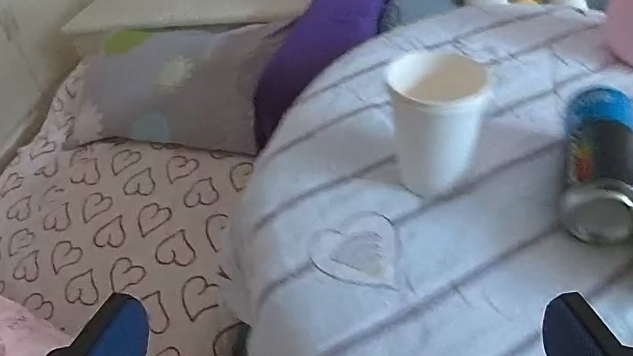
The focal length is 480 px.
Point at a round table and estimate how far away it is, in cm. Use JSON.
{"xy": [432, 349], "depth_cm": 27.0}
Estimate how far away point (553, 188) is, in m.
0.347
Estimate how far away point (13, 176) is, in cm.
115.2
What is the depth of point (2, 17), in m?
1.451
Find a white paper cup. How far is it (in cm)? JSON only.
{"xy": [437, 128], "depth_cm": 31.0}
